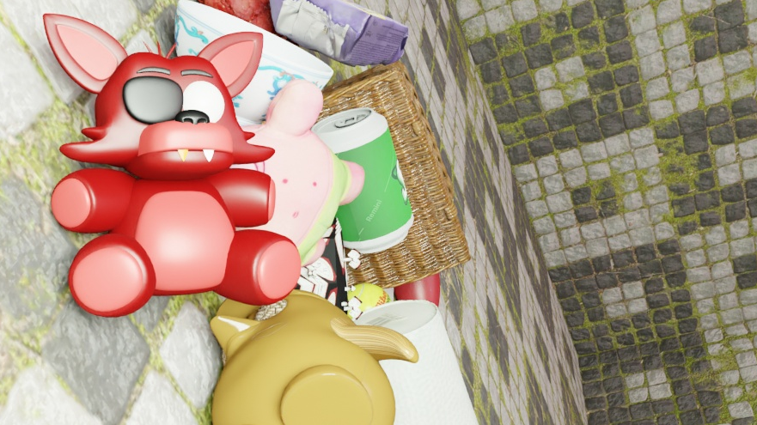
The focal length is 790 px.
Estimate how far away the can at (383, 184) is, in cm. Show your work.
Edges: (346, 110), (383, 251)
True size ≈ 15.6 cm
Size in pixels = √((383 − 346)² + (251 − 110)²) = 146 px
Distance from the camera = focal length × true size ÷ size in pixels = 790 × 15.6 ÷ 146 = 84.4 cm
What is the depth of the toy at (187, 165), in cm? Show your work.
Edges: (99, 27), (99, 316)
True size ≈ 19.6 cm
Size in pixels = 316 − 27 = 289 px
Distance from the camera = focal length × true size ÷ size in pixels = 790 × 19.6 ÷ 289 = 53.6 cm
